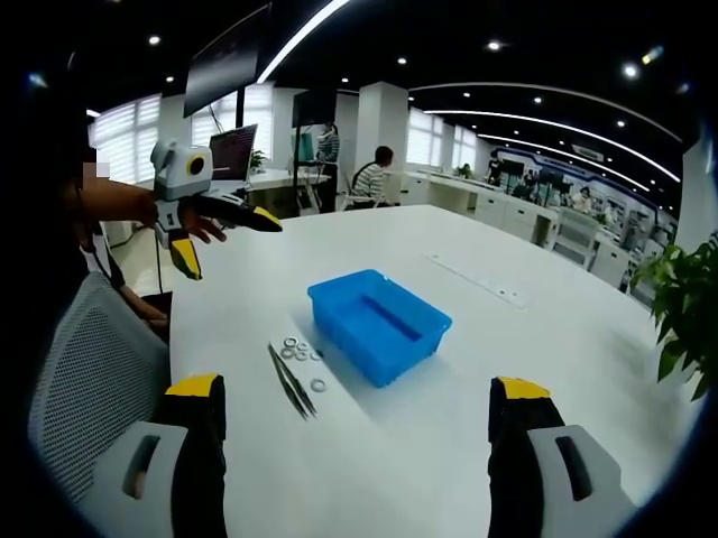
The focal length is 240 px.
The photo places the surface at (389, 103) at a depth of 347 centimeters.
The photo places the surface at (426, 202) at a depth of 316 centimeters.
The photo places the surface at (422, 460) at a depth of 17 centimeters.
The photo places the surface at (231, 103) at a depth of 288 centimeters.
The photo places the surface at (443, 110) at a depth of 416 centimeters.
